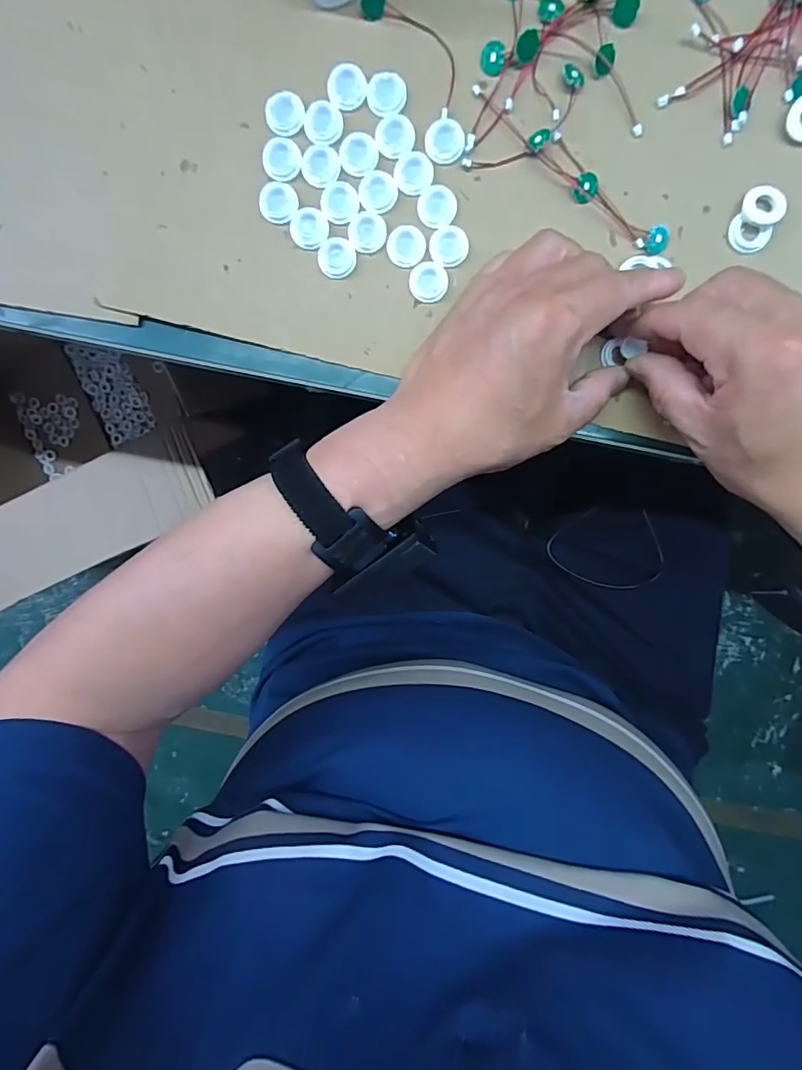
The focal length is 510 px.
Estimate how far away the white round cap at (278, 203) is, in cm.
30.4
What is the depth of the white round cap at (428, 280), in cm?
30.6
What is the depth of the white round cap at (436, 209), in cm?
30.0
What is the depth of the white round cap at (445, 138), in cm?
29.6
